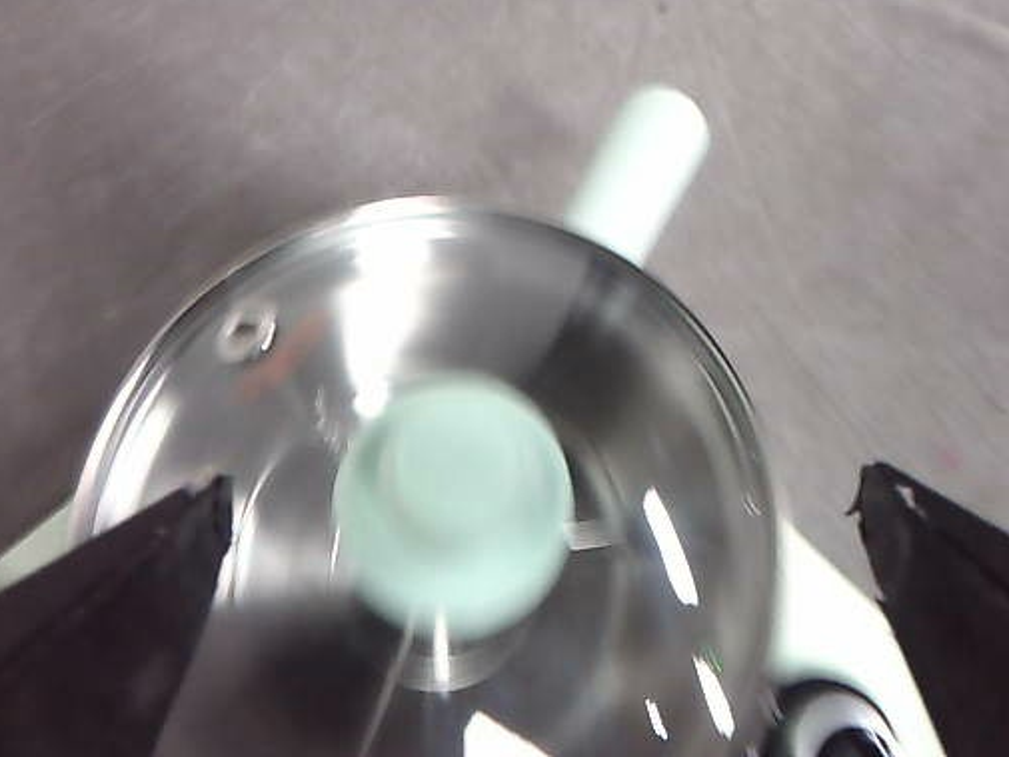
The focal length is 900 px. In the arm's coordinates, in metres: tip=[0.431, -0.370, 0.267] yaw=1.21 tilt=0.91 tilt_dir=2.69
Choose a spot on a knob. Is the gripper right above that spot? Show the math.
Knob: pixel (454, 502)
Where the gripper would land: (517, 603)
Offset right in the picture ≈ -0.014 m
Offset up in the picture ≈ 0.014 m
Picture right, in the arm's axes = (cos(yaw), sin(yaw)) = (cos(1.21), sin(1.21)) = (0.353, 0.936)
Picture up, in the arm's axes = (-sin(yaw), cos(yaw)) = (-0.936, 0.353)
Move = offset right * picture right + offset up * picture up = -0.014 * (0.353, 0.936) + 0.014 * (-0.936, 0.353) = (-0.018, -0.008) m
Goal = tip + move = (0.431, -0.370) + (-0.018, -0.008) = (0.413, -0.378) m
Distance to move = sqrt((-0.018)^2 + (-0.008)^2) = 0.01970 m
Lined up (within 0.02 m)? 0.01970 < 0.02, so yes
